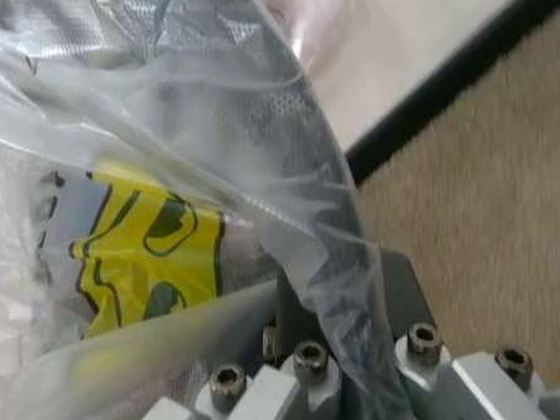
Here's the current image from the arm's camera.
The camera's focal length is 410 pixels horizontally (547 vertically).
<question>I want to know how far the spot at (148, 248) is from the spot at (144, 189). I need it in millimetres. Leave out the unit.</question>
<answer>15</answer>
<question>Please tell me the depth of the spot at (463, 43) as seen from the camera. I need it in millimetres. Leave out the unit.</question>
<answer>491</answer>
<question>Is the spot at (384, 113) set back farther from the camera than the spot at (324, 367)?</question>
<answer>Yes.</answer>
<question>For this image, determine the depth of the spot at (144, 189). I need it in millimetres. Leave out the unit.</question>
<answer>136</answer>
